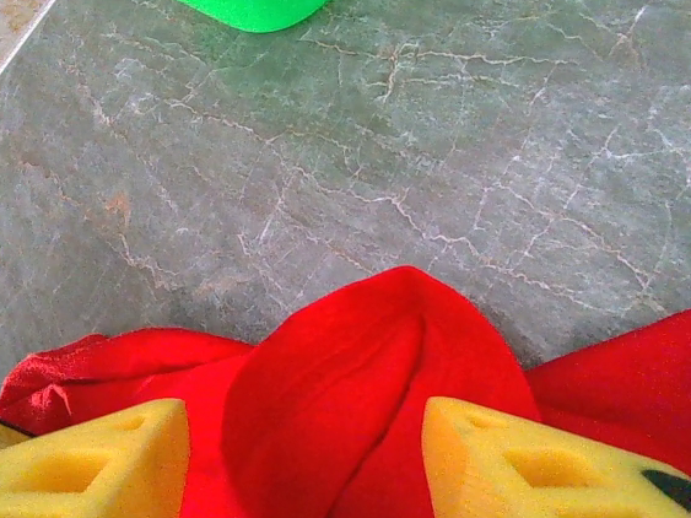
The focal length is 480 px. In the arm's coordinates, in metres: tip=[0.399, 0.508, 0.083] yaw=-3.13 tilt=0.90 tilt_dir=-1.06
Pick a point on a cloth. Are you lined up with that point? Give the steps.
Cloth: at (304, 419)
Spot straight below the gripper: (363, 414)
Gap right in the picture ≈ -0.014 m
Gap up in the picture ≈ -0.001 m
Picture right, in the arm's axes = (cos(yaw), sin(yaw)) = (cos(-3.13), sin(-3.13)) = (-1.000, -0.012)
Picture up, in the arm's axes = (-sin(yaw), cos(yaw)) = (0.012, -1.000)
Move = gap right × picture right + gap up × picture up = -0.014 × (-1.000, -0.012) + (-0.001) × (0.012, -1.000) = (0.014, 0.001) m
New position = tip + move = (0.399, 0.508) + (0.014, 0.001) = (0.413, 0.509) m
Distance to move = √(0.014² + 0.001²) = 0.014 m
Lined up (within 0.02 m)? 0.014 < 0.02, so yes
